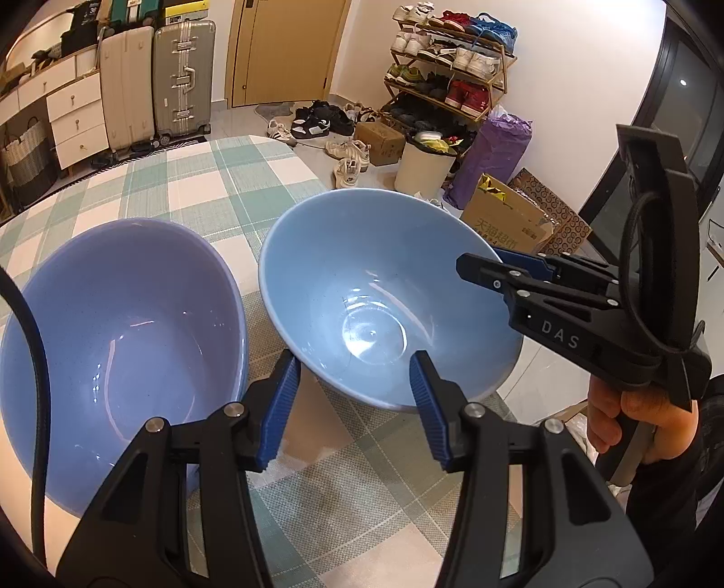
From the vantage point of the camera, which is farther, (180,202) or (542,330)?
(180,202)

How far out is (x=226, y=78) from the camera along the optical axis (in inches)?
72.38

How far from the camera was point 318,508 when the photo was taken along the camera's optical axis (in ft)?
0.526

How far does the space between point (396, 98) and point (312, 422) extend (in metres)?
2.418

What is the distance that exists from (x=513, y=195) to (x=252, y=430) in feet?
4.876

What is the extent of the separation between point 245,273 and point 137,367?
0.156 m

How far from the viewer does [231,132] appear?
5.748 ft

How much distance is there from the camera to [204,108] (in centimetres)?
147.7

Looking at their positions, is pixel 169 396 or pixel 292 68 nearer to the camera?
pixel 169 396

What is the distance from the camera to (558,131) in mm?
1242

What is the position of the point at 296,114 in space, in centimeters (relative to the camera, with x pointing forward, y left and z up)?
(197.5, 50.3, 145.3)

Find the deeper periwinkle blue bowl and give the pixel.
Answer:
[122,325]

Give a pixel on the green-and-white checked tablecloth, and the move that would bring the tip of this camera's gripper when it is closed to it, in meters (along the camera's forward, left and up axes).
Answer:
(204,190), offset (0.229, 0.232, 0.181)

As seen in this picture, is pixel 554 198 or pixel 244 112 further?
pixel 244 112

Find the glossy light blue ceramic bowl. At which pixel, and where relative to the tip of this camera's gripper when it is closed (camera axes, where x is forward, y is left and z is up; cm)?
(362, 280), offset (9.8, -0.6, 3.9)

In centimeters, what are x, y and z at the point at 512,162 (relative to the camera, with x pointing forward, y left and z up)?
(147.7, -102.6, 81.5)

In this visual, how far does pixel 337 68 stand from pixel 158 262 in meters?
3.361

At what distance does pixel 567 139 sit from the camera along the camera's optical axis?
4.009 feet

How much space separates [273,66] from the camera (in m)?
1.991

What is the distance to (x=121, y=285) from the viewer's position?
0.172 meters
